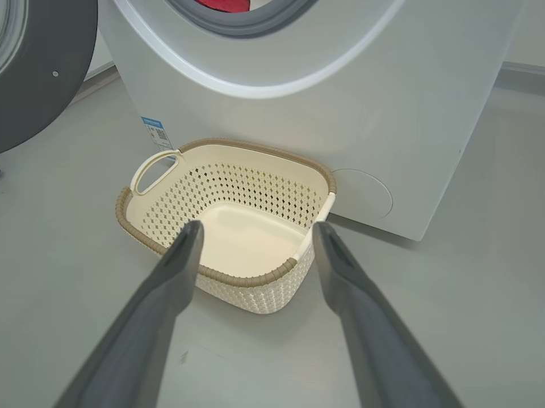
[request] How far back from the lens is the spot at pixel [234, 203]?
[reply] approximately 0.543m
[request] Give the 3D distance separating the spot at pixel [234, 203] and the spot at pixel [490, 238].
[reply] approximately 0.431m
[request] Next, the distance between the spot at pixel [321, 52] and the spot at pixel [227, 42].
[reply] approximately 0.139m
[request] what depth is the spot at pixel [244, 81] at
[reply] approximately 0.420m
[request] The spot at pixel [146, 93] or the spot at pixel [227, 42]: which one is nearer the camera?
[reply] the spot at pixel [227, 42]
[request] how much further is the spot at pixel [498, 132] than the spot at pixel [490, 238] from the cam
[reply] approximately 0.199m
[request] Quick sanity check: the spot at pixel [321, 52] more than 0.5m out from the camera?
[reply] nope
